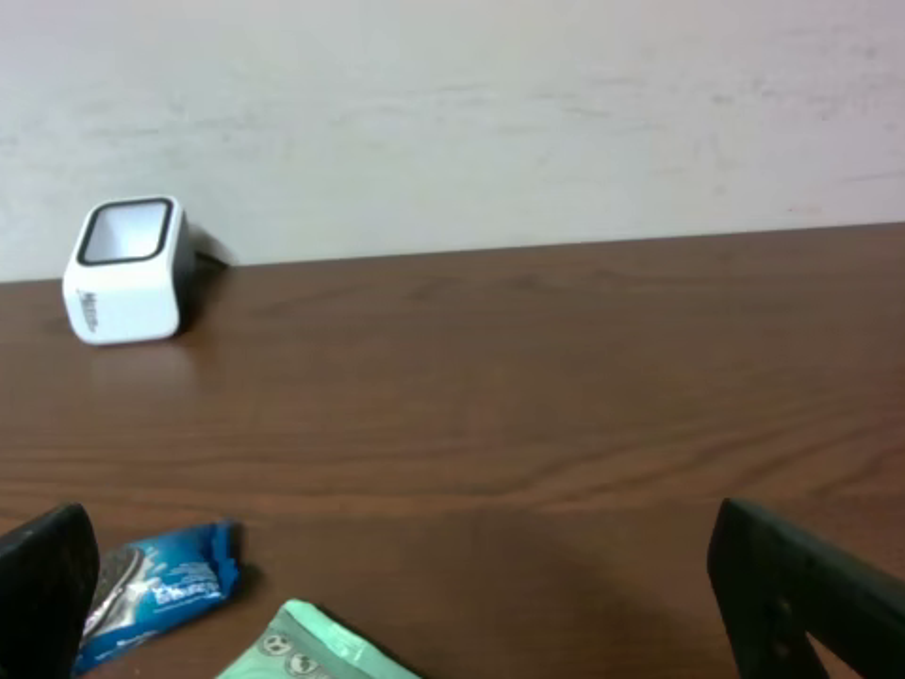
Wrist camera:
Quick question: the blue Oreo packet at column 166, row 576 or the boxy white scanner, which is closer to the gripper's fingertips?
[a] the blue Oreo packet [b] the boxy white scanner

[a]

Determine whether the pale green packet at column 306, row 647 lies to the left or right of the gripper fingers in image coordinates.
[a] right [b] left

[b]

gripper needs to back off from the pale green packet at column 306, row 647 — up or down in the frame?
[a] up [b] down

[a]

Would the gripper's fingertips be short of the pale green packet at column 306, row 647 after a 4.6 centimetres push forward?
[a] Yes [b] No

[a]

